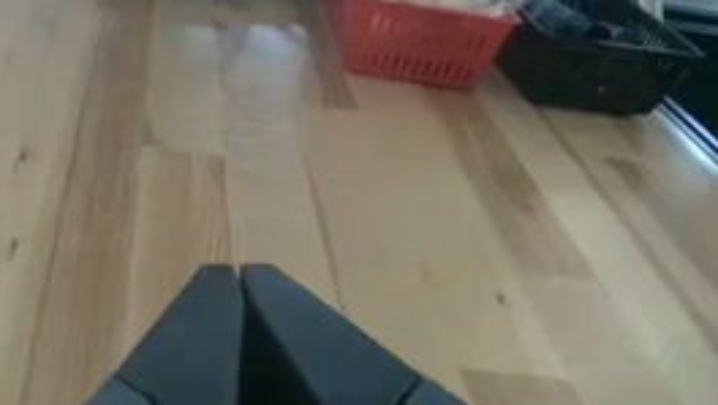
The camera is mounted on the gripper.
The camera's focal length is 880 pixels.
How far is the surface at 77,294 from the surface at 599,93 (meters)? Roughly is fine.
0.42 meters
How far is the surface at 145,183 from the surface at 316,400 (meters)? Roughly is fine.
0.37 meters
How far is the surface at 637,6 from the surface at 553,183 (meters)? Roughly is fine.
0.23 meters
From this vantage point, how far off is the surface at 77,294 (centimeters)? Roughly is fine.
35 centimeters
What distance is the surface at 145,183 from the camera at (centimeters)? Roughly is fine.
43 centimeters
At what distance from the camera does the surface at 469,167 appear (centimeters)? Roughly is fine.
53 centimeters
